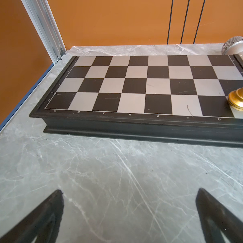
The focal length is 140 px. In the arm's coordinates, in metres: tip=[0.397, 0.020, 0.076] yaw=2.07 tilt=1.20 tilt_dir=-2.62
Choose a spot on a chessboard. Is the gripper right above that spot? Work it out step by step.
Chessboard: at (138, 84)
Going straight down, the gripper lands at: (132, 215)
Offset right in the image ~ 0.014 m
Offset up in the image ~ 0.154 m
Image right, in the arm's axes = (cos(yaw), sin(yaw)) = (cos(2.07), sin(2.07)) = (-0.479, 0.878)
Image up, in the arm's axes = (-sin(yaw), cos(yaw)) = (-0.878, -0.479)
Move = offset right * image right + offset up * image up = 0.014 * (-0.479, 0.878) + 0.154 * (-0.878, -0.479) = (-0.142, -0.061) m
Goal = tip + move = (0.397, 0.020) + (-0.142, -0.061) = (0.255, -0.041) m
Distance to move = sqrt((-0.142)**2 + (-0.061)**2) = 0.155 m
Lined up (within 0.02 m)? 0.155 >= 0.02, so no
